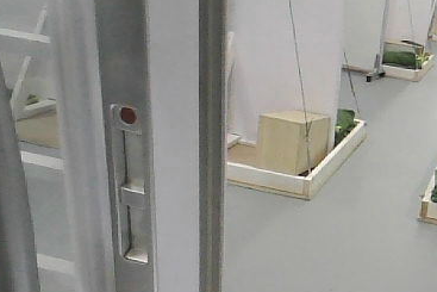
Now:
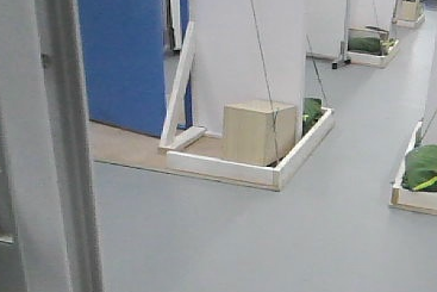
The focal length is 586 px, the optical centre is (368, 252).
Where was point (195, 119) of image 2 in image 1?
[231, 127]
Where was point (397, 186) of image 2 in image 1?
[426, 200]
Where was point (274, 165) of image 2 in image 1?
[305, 174]
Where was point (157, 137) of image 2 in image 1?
hidden
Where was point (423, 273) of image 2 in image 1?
out of view
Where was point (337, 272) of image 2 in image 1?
[363, 283]
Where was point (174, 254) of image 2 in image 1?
hidden
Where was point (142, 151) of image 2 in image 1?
hidden
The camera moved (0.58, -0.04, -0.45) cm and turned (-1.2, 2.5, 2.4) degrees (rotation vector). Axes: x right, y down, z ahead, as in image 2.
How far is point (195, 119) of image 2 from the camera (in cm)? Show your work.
In image 1: (231, 127)
Lens distortion: small
Corrected for the turn = (231, 127) rotated by (1.2, -2.5, -2.4) degrees = (198, 119)
Parallax in x = 198 − 195 = 3 px, too small to triangulate
Estimated depth ≈ 316.5 cm
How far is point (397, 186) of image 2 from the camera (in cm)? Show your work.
In image 1: (426, 200)
Lens distortion: small
Corrected for the turn = (426, 200) rotated by (1.2, -2.5, -2.4) degrees = (398, 186)
Parallax in x = 398 − 397 = 1 px, too small to triangulate
Estimated depth ≈ 266.5 cm
